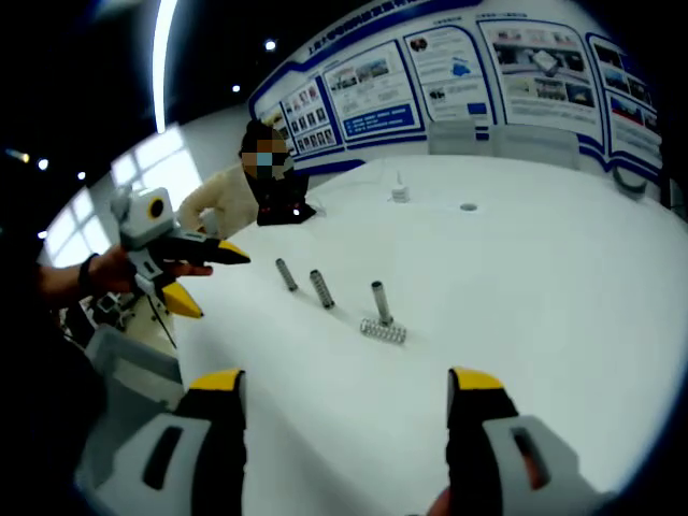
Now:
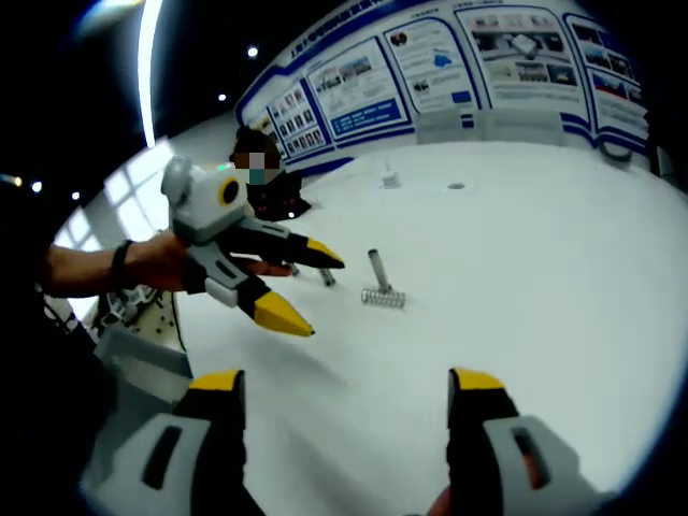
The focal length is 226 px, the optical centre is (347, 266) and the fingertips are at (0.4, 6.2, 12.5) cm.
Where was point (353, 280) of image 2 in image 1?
[352, 304]
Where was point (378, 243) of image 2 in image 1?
[383, 266]
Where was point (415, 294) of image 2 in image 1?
[416, 328]
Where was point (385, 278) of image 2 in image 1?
[387, 311]
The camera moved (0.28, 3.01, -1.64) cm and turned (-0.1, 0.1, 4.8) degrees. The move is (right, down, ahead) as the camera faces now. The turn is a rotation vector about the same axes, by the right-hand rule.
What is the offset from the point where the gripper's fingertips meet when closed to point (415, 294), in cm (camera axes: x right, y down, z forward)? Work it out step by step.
In image 1: (416, 328)
Lens distortion: too large to triangulate
Depth by eye ~ 24.6 cm
Right of the camera ~ 7.6 cm
Down from the camera ~ 3.1 cm
Offset = (right, down, depth) - fingertips = (7.6, 3.1, 24.6) - (0.4, 6.2, 12.5) = (7.2, -3.1, 12.1) cm
Between the fingers? no
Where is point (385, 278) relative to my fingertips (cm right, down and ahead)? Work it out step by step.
In image 1: (387, 311)
Lens distortion: small
Without the rotation = (387, 311) rotated by (0.1, -0.1, -4.8) degrees = (390, 307)
Parallax in y = 307 - 278 = 29 px
Pixels from centre = 307 - 266 = 41 px
Depth = (focal length * move down - pixels from centre * move ahead) / parallax = (226 * 3.01 - 41 * (-1.64)) / 29 = (680.26 - (-67.24)) / 29 = 747.5 / 29 = 25.8 cm
Right of the camera = (x - centre x) * depth / focal length = (385 - 347) * 25.8 / 226 = 4.3 cm
Down from the camera = (y - centre y) * depth / focal length = (278 - 266) * 25.8 / 226 = 1.4 cm
Offset = (right, down, depth) - fingertips = (4.3, 1.4, 25.8) - (0.4, 6.2, 12.5) = (3.9, -4.8, 13.3) cm
Between the fingers? no
